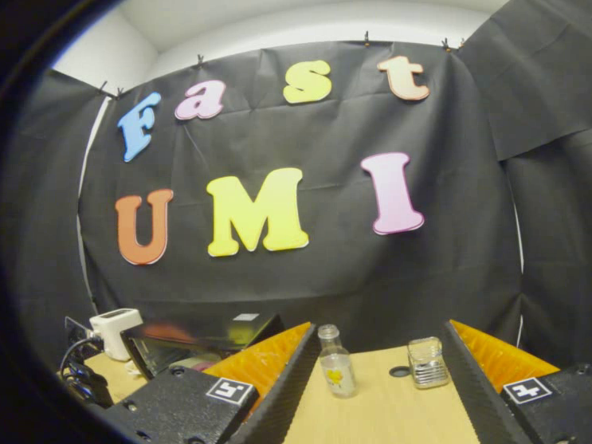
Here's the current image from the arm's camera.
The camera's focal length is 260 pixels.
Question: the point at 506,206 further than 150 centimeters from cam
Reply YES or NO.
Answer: NO

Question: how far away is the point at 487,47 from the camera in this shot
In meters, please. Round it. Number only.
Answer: 0.56

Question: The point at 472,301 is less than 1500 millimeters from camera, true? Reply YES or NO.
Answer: YES

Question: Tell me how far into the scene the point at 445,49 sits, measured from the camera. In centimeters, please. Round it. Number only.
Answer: 80

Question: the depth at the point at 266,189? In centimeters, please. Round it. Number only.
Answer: 86

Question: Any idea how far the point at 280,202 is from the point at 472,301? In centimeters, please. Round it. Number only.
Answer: 74

